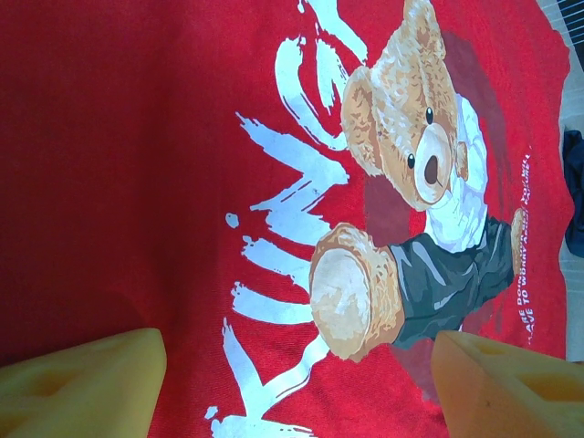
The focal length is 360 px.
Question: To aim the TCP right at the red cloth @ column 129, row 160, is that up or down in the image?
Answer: Up.

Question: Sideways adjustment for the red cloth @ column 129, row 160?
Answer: 4.5 cm to the left.

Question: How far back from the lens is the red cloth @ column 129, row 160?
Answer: About 9.4 cm.

